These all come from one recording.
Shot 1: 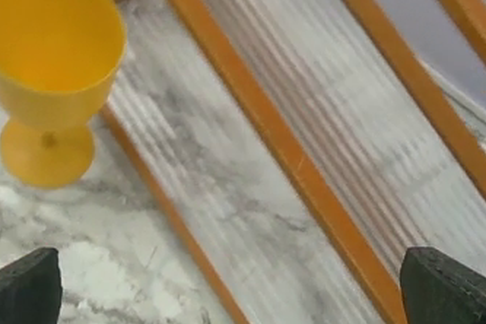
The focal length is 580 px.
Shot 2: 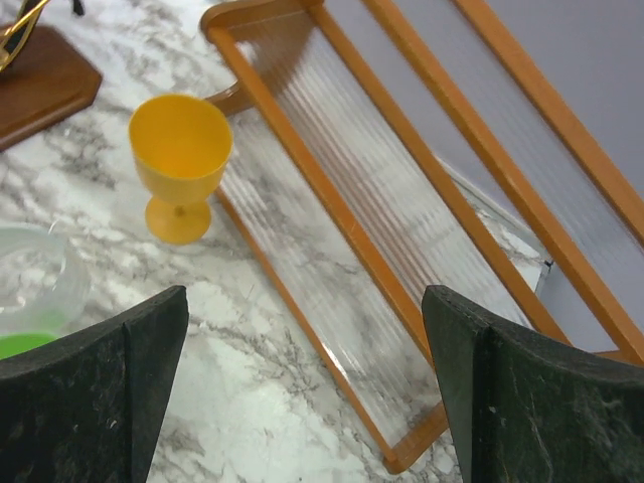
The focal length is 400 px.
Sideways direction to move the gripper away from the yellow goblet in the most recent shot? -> right
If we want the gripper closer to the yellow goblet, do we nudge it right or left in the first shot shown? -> left
